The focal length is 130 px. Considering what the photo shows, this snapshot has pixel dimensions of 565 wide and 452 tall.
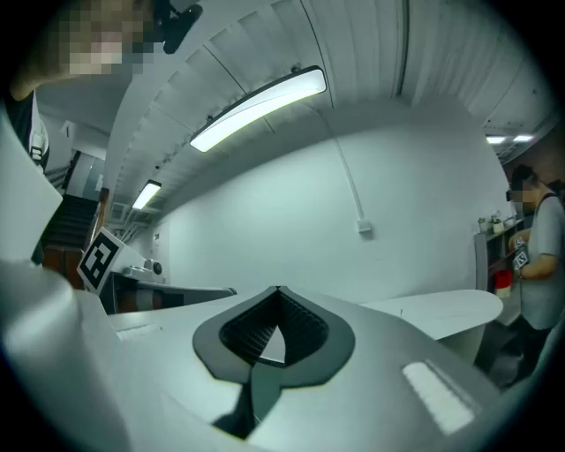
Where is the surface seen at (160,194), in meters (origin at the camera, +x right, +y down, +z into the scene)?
(-2.650, -0.628, 2.302)

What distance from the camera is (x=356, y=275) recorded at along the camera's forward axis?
0.866m

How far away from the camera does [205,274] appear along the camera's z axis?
1.544 metres

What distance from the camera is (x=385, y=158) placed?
0.856 m

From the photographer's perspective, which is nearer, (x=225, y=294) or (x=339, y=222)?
(x=225, y=294)

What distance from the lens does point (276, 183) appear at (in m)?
1.248

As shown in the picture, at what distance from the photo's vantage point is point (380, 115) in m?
0.881

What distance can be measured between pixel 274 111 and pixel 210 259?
5.990ft

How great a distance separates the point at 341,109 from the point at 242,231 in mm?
1650

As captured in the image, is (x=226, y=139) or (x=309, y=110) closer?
(x=309, y=110)

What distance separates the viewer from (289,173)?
1206 millimetres

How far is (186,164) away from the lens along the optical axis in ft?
5.469

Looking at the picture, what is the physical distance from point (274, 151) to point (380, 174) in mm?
1032

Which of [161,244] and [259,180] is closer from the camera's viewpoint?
[259,180]

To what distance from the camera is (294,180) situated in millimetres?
1172

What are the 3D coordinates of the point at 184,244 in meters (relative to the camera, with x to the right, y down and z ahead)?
(-1.561, 0.351, 1.860)

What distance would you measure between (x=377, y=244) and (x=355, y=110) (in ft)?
4.194

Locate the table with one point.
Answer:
(441, 308)
